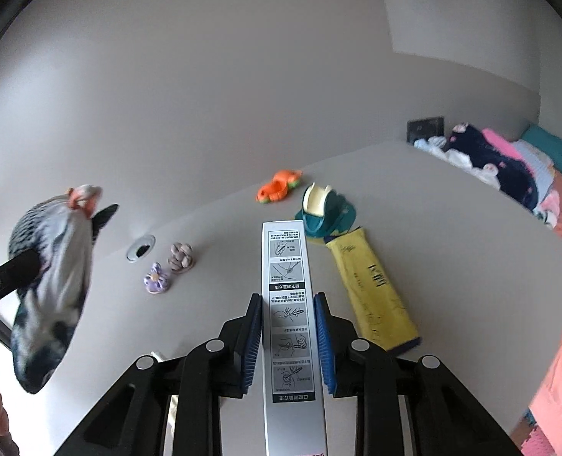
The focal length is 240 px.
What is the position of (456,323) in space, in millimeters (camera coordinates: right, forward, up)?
(164, 161, -86)

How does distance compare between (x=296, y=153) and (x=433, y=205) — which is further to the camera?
(x=296, y=153)

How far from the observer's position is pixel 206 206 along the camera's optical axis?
0.405 m

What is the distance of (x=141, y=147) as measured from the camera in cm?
31.1

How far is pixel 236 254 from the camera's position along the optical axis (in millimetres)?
297

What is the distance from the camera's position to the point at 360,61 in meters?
0.363

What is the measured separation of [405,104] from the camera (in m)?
0.452

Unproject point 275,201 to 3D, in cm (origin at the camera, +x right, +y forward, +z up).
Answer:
(-0.9, 37.0, 4.2)

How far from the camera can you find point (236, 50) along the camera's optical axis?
11.35 inches

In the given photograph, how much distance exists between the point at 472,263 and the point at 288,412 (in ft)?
0.834

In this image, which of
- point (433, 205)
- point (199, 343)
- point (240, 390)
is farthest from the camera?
point (433, 205)

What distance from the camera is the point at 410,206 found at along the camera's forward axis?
0.977ft

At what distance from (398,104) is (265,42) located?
0.333 m

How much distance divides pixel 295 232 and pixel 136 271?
0.291 metres

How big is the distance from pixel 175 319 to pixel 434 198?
38.8 cm

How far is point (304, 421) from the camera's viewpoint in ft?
0.242

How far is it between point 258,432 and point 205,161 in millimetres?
376

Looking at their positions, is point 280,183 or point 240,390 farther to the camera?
point 280,183

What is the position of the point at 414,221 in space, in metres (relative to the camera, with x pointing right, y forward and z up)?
(0.174, 0.275, 0.011)

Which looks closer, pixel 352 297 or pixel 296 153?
pixel 352 297

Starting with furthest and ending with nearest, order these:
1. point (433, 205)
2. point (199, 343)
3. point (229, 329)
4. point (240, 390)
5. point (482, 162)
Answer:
point (482, 162)
point (433, 205)
point (199, 343)
point (229, 329)
point (240, 390)

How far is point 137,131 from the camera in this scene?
295mm

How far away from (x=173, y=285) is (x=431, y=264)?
31.0 centimetres
